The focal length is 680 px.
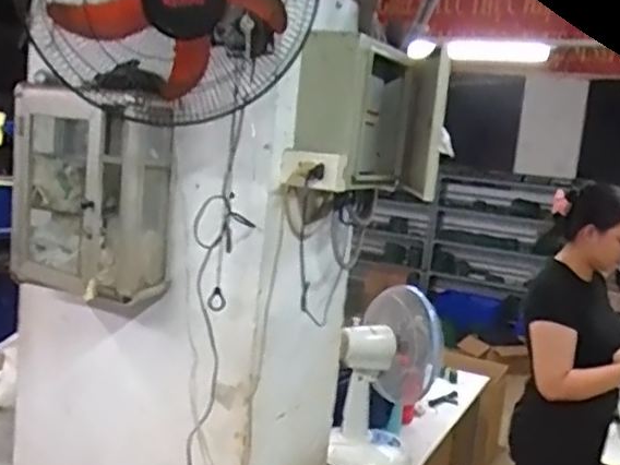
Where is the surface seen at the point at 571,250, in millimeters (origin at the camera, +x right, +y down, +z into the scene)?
(759, 52, 1966)

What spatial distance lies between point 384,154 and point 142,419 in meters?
0.841

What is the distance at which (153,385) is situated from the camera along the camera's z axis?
60.54 inches

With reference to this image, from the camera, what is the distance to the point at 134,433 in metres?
1.614

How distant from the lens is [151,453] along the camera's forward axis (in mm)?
1640

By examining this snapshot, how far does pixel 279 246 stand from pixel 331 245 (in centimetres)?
31.3

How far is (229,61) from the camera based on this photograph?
122.7 cm

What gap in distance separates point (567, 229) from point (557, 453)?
66.8 centimetres

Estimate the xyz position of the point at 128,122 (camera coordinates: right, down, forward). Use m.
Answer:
(-0.335, -0.202, 1.250)

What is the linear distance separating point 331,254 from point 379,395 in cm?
71.0

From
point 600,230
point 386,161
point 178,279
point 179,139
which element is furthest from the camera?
point 600,230

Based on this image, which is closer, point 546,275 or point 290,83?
point 290,83

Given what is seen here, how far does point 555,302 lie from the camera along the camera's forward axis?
204.3cm

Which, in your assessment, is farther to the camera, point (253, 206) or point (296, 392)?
point (296, 392)

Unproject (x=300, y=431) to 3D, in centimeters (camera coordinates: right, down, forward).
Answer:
(-2.3, 49.7, 169.4)

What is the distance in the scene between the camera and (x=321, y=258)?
63.16 inches

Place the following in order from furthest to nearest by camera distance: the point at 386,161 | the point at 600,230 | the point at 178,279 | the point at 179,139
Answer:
1. the point at 600,230
2. the point at 386,161
3. the point at 178,279
4. the point at 179,139

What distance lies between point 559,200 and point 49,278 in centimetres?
145.7

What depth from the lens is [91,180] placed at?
1.191m

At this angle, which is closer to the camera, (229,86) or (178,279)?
(229,86)

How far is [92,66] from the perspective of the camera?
3.495 feet

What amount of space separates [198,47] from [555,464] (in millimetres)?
1657

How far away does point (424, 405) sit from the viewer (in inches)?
105.55
